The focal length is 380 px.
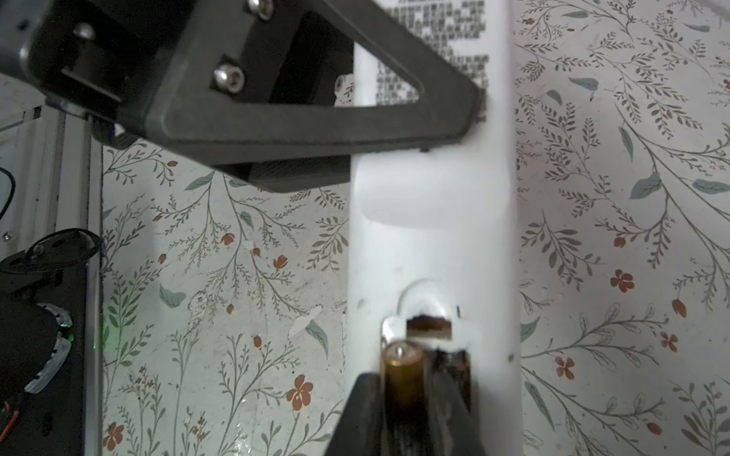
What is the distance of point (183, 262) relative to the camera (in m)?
0.356

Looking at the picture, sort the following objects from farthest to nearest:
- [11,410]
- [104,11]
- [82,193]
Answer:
[82,193] → [11,410] → [104,11]

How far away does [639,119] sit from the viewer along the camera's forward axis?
0.339 metres

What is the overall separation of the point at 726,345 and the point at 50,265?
50.2cm

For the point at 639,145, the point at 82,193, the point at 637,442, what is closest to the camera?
the point at 637,442

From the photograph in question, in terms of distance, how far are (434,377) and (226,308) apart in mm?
267

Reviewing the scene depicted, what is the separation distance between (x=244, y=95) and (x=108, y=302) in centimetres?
31.3

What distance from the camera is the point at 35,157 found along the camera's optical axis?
0.454m

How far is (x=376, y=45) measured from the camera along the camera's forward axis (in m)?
0.100

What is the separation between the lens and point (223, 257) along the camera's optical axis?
35.2 centimetres

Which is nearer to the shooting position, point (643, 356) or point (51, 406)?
point (643, 356)

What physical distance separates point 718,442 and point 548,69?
0.330 metres

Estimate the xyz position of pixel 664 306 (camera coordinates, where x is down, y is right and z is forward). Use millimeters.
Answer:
(54, 220, 265)

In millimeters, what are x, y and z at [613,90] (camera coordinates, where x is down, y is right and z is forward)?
(-134, 261, 361)

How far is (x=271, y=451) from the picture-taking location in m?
0.276

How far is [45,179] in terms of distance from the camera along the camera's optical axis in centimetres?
43.3

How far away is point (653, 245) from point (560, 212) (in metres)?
0.072

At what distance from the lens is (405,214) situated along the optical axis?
0.340ft

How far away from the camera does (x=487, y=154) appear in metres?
0.100

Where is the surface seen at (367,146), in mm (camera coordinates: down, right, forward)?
(-21, 1, 101)

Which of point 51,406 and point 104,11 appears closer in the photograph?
point 104,11

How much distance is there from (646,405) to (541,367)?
2.59 inches

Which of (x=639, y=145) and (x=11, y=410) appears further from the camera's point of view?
(x=639, y=145)
